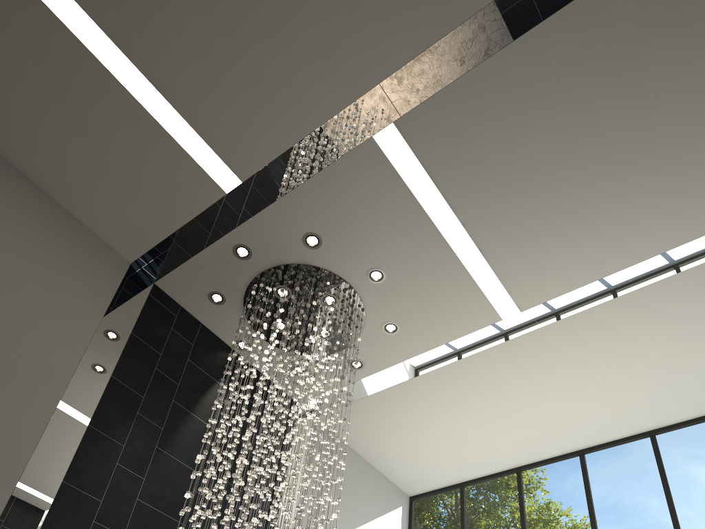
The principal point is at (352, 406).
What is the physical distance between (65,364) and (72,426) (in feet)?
1.81

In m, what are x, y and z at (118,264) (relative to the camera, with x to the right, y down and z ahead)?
(-2.32, -1.41, 5.87)

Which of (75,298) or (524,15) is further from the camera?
(75,298)

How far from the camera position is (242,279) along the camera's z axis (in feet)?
19.8

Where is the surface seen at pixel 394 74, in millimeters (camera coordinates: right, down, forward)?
(311, -2441, 4362)

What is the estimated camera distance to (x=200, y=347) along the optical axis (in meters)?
6.44

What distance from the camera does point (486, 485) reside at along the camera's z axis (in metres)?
8.38

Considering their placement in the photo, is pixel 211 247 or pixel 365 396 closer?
pixel 211 247

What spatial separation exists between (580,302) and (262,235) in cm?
316

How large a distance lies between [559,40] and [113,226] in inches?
162

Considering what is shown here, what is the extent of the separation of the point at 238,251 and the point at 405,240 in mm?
1637

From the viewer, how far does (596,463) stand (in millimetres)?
7522

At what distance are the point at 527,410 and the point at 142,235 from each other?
4.73 m

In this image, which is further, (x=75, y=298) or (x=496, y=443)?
(x=496, y=443)

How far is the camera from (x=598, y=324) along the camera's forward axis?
6.04m

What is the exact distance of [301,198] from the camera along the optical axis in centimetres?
524

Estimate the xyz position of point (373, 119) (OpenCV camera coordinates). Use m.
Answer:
(0.16, -2.24, 4.63)

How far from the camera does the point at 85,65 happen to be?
453 cm

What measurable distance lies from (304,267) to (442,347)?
176cm

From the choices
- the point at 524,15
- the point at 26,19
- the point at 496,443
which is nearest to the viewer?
the point at 524,15

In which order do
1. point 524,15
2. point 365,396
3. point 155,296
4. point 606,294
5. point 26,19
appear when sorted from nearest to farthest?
point 524,15 < point 26,19 < point 606,294 < point 155,296 < point 365,396

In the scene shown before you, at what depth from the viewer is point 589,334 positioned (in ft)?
20.2

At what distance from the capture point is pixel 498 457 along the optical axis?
317 inches
